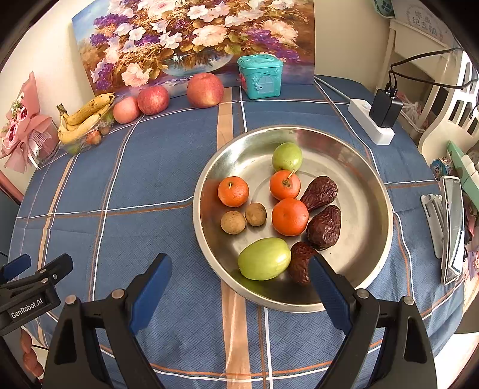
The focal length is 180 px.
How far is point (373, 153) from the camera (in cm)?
22.8
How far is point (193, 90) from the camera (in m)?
0.29
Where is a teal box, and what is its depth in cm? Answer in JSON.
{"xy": [260, 70], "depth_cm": 27.2}
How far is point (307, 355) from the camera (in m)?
0.13
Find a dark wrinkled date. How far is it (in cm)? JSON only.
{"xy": [321, 192], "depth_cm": 18.9}
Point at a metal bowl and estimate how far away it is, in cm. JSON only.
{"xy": [359, 253], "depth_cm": 16.9}
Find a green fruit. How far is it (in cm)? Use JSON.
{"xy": [266, 257], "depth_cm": 15.6}
